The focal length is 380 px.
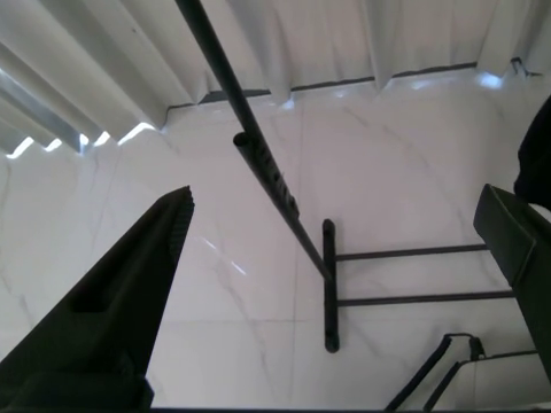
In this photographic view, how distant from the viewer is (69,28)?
3.891 feet

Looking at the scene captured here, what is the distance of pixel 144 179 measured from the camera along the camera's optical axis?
5.004 feet

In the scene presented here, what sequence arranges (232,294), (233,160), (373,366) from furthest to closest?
(233,160) → (232,294) → (373,366)

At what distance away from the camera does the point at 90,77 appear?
1.40 meters

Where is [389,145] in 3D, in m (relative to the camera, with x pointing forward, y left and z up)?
(1.297, -0.407, 0.218)

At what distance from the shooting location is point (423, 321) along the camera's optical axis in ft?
3.34

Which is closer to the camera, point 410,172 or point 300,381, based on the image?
point 300,381

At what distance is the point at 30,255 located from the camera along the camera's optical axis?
1513mm

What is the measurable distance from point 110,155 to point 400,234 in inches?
48.27

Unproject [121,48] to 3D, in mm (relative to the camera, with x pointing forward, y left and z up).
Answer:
(1362, 544, 560)

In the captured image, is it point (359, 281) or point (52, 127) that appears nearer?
point (359, 281)

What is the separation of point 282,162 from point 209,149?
0.32 meters

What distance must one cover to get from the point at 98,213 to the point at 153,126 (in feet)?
1.37

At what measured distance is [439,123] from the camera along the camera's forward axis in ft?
4.21

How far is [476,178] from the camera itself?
115.1 cm

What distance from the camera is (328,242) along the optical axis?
1.17 meters

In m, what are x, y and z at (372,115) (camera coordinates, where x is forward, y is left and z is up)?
(1.372, -0.365, 0.341)

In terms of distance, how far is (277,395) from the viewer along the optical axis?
1.05 meters

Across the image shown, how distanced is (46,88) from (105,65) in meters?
0.27

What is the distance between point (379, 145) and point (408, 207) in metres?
0.26

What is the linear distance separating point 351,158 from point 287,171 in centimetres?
23.5

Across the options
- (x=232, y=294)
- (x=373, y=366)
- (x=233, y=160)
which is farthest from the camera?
(x=233, y=160)

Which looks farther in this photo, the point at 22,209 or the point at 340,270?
the point at 22,209
